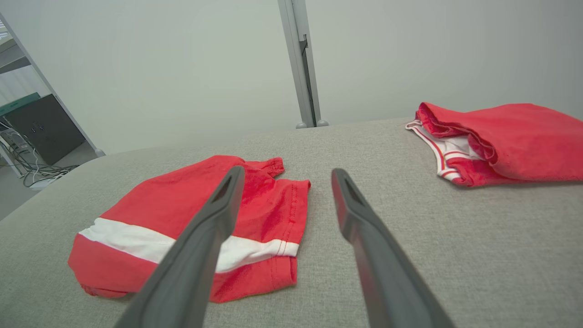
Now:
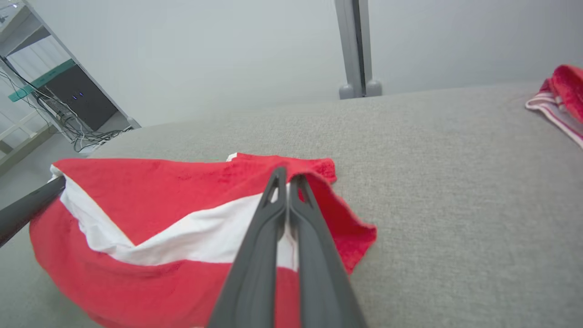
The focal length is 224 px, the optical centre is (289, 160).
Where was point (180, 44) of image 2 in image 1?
[161, 85]
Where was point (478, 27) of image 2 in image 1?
[391, 83]
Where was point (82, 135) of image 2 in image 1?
[35, 169]
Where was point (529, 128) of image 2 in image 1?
[404, 139]
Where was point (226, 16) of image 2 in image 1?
[205, 65]
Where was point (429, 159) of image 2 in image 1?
[343, 158]
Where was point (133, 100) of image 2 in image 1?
[105, 132]
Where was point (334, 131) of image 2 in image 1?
[285, 146]
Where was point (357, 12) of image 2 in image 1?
[307, 70]
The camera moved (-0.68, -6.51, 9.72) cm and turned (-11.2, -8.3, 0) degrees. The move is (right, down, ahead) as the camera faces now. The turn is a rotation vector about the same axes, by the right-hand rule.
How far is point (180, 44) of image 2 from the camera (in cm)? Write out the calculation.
Match in image 1: (161, 85)
Lens distortion: small
With the camera's turn undone = (161, 85) rotated by (11.2, 8.3, 0) degrees = (192, 40)
Parallax in x = 192 - 180 = 12 px
Pixels from centre = 192 - 289 = -97 px
Depth = (focal length * move right - pixels from centre * move ahead) / parallax = (224 * (-0.68) - (-97) * 9.72) / 12 = (-152.32 - (-942.84)) / 12 = 790.52 / 12 = 65.9 cm
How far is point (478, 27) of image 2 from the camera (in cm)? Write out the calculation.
Match in image 1: (391, 83)
Lens distortion: too large to triangulate
Depth by eye: about 43.4 cm
